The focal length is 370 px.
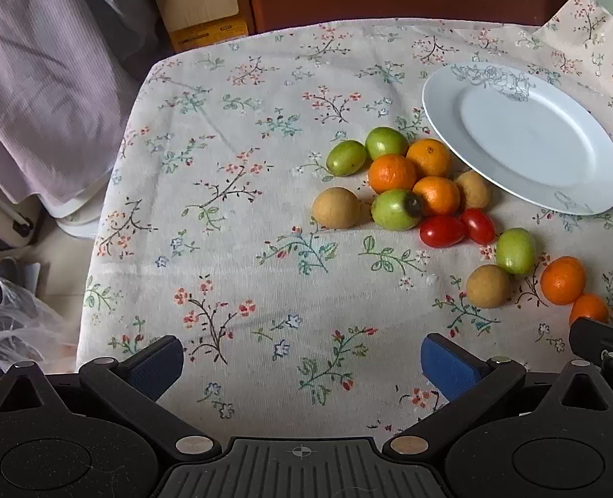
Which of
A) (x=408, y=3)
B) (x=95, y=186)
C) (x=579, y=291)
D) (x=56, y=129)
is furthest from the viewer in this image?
(x=95, y=186)

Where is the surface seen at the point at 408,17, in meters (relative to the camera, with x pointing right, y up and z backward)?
(0.129, 0.290, -0.382)

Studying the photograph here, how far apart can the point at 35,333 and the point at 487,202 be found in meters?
0.577

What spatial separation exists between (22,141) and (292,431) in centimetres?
57.2

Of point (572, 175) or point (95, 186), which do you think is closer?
point (572, 175)

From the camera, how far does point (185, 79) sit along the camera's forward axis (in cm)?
36.5

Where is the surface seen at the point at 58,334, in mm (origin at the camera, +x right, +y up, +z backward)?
(-384, -133, -462)

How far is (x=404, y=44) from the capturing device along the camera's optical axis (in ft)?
1.181

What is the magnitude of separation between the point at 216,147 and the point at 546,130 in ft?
1.007

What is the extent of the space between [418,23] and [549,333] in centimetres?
38.7

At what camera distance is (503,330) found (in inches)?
7.76

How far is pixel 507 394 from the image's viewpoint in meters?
0.077

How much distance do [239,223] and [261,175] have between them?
47 millimetres

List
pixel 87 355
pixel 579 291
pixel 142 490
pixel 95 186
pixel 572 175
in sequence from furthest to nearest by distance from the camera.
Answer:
1. pixel 95 186
2. pixel 572 175
3. pixel 87 355
4. pixel 579 291
5. pixel 142 490

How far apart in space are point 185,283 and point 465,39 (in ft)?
1.399

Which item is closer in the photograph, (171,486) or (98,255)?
(171,486)

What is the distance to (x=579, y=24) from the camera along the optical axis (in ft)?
1.017

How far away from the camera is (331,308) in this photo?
21.7 cm

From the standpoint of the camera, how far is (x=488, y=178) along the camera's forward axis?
9.18 inches

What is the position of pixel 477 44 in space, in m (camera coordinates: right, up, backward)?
(0.214, 0.255, -0.370)

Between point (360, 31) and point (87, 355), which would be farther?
point (360, 31)

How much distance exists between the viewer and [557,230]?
0.757 feet

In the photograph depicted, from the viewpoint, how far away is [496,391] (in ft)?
0.253
